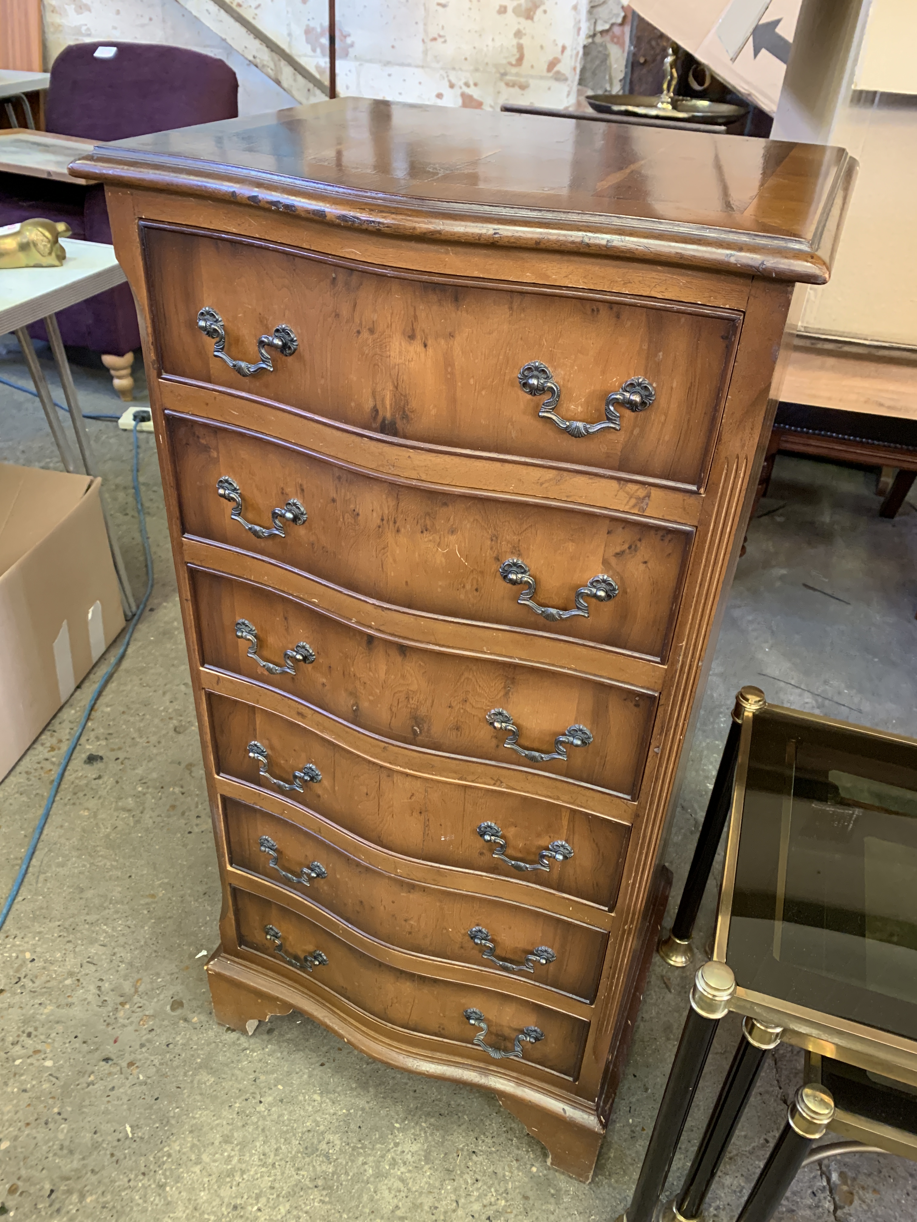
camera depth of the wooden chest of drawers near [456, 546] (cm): 90.6
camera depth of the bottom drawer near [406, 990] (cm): 118.1
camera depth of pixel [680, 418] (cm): 81.2
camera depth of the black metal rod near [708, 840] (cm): 134.7
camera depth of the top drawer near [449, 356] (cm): 83.0
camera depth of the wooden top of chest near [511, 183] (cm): 84.3
